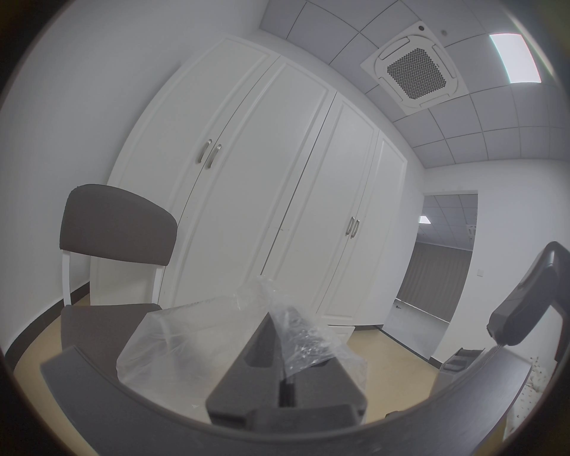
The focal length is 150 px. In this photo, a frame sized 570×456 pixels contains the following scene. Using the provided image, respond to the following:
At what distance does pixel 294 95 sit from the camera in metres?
0.63

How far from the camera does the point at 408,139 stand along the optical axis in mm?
1794

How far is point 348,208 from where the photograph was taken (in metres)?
0.80

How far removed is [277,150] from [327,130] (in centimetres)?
32.4

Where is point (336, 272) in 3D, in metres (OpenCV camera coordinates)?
(0.293, 0.247, 0.822)

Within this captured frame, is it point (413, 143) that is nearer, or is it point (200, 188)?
point (200, 188)

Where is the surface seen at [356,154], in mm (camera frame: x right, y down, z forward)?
(421, -435, 792)

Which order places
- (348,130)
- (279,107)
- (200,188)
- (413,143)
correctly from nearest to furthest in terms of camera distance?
(200,188) → (279,107) → (348,130) → (413,143)

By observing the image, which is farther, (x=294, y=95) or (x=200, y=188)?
(x=294, y=95)

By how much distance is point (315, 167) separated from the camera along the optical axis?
0.71m

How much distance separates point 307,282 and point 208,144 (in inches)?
30.68

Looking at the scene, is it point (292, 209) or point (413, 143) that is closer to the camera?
point (292, 209)

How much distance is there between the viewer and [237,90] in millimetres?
542

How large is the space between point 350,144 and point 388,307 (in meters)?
2.48

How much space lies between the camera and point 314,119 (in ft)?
2.24

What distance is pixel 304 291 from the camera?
0.76 m

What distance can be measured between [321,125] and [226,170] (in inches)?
21.11

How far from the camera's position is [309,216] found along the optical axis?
726 mm

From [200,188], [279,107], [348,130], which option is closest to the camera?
[200,188]

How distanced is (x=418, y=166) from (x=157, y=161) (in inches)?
129.61

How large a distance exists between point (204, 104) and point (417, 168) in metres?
3.03

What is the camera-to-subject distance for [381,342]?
1.55 meters

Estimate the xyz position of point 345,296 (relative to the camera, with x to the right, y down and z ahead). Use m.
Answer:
(0.380, 0.417, 0.872)
